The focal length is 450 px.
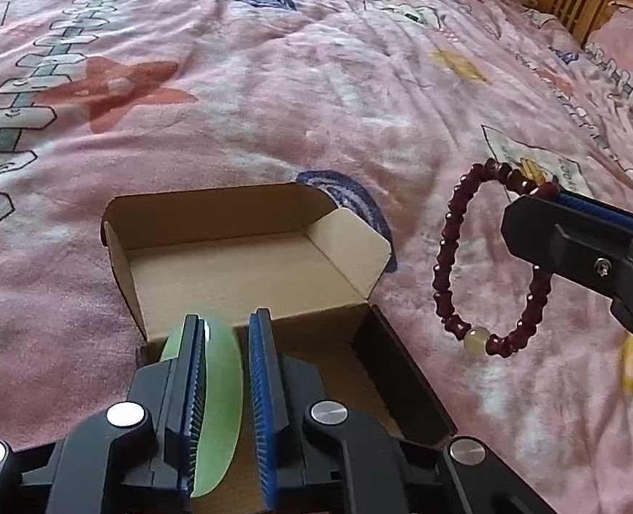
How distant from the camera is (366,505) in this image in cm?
6.2

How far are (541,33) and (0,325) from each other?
1.493 meters

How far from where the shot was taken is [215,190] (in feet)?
1.070

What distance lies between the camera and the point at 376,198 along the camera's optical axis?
0.409m

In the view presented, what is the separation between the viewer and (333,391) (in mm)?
267

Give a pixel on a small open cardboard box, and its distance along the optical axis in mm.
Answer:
[248,261], 311 mm

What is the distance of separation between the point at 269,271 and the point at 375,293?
0.086 metres

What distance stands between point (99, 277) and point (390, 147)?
0.321m

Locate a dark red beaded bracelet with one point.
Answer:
(481,268)

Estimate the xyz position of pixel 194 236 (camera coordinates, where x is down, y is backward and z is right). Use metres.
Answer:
(-0.014, -0.313, -0.087)

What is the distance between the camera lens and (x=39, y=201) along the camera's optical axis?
297 millimetres

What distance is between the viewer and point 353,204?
0.393 metres

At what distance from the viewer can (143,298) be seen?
25.9cm

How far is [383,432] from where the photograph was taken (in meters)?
0.079

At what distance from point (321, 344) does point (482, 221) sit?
23.8 cm

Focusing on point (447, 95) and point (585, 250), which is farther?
point (447, 95)

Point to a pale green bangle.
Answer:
(218, 407)

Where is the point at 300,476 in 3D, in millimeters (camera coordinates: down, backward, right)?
(38, -71, -1)

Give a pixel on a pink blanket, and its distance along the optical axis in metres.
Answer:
[300, 70], 0.550 metres

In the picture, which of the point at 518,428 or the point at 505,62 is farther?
the point at 505,62

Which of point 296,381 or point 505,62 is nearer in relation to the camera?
point 296,381
